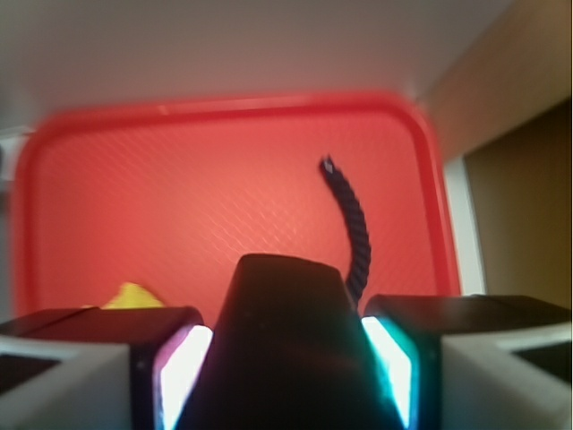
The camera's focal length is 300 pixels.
the spot at [246, 212] depth (centimetres) ... 28.4
line length the spot at [414, 150] to the spot at [230, 189] (centimetres) ... 19.6
the spot at [131, 141] depth value (centimetres) ... 28.1
the spot at [230, 189] camera distance (centimetres) ... 28.6
the spot at [385, 198] depth (from camera) (centimetres) ... 30.0
the spot at [299, 182] camera distance (centimetres) ... 29.4
